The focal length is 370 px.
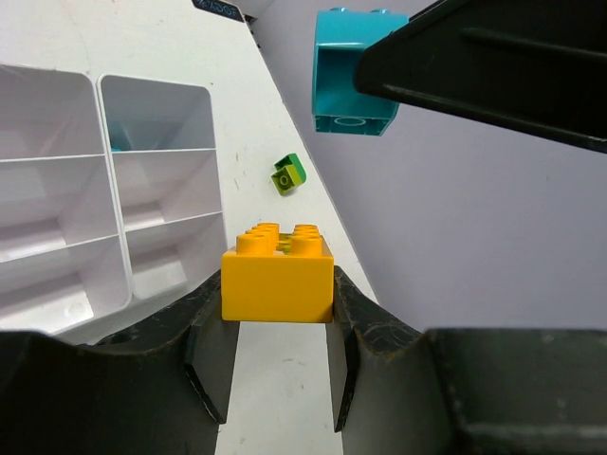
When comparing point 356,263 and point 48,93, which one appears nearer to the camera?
point 48,93

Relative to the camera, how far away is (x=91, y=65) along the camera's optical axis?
1.306 feet

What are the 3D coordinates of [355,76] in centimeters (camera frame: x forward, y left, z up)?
(12.2, -1.9, 5.1)

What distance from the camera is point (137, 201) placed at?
36.1 centimetres

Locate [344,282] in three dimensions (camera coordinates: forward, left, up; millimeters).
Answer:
(117, -15, -16)

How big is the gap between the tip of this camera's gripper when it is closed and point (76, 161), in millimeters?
173

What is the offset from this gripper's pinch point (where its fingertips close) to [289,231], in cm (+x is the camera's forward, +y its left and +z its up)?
(37.9, 0.4, 1.6)

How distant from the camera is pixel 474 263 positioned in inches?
22.41

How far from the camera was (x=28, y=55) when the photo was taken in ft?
1.159

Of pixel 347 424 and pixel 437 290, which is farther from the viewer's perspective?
pixel 437 290

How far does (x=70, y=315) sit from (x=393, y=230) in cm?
48.8

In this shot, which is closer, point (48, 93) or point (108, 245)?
point (48, 93)

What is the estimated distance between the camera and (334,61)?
0.127 meters

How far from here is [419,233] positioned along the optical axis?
60.9 centimetres

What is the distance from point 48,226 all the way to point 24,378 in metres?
0.329

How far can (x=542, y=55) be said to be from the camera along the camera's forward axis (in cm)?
11.1

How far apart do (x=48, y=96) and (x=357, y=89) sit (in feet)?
0.711

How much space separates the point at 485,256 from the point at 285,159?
13.14 inches

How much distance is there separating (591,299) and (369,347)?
0.574 m

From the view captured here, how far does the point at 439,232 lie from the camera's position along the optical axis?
0.590m

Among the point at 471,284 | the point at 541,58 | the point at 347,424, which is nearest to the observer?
the point at 347,424

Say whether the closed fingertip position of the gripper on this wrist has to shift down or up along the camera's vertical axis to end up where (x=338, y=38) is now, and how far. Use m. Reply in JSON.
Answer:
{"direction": "up", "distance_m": 0.082}

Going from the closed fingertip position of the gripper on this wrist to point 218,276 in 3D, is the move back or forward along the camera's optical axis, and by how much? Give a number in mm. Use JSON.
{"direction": "back", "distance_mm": 26}

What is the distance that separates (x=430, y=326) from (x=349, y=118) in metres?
0.561

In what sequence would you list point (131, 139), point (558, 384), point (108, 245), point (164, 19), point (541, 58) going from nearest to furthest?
point (558, 384) < point (541, 58) < point (108, 245) < point (131, 139) < point (164, 19)

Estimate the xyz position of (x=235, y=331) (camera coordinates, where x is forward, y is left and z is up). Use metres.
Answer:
(0.128, 0.021, -0.034)

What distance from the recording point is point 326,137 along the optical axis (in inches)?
26.51
